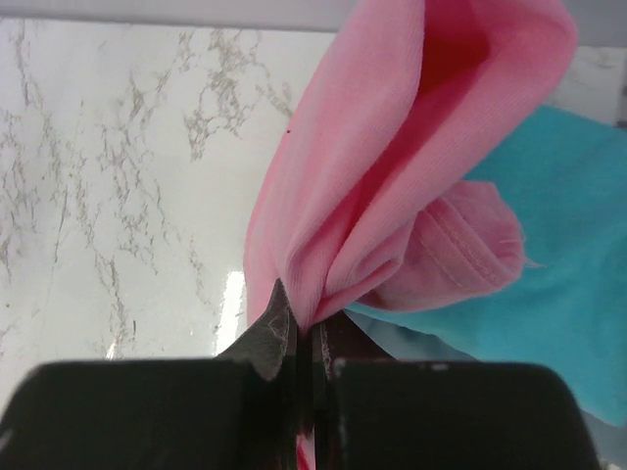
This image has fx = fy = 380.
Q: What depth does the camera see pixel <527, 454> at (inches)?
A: about 1.2 inches
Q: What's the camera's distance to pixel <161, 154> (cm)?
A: about 39.7 centimeters
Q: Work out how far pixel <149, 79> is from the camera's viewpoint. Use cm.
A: about 40.4 centimeters
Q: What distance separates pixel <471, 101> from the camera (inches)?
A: about 3.6 inches
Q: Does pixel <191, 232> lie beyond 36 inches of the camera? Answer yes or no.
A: no
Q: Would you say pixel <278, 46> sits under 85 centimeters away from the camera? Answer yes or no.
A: yes
